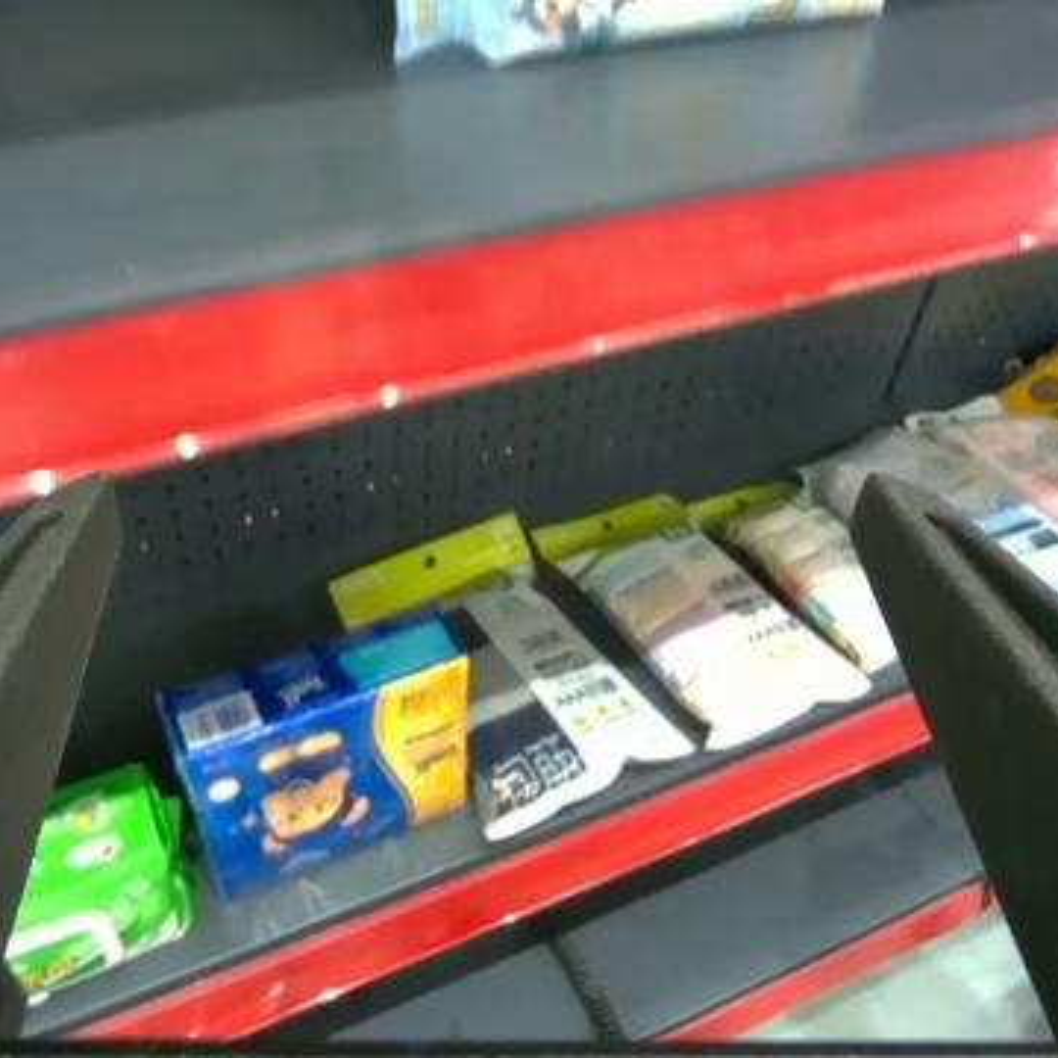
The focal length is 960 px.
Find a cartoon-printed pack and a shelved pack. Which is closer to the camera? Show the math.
Cartoon-printed pack: pixel (318, 736), depth ≈ 50.5 cm
Shelved pack: pixel (559, 718), depth ≈ 62.0 cm
Compare the depths: 50.5 < 62.0
Closer: cartoon-printed pack
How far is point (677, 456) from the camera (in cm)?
81.3
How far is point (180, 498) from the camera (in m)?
0.642
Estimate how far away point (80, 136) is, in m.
0.350
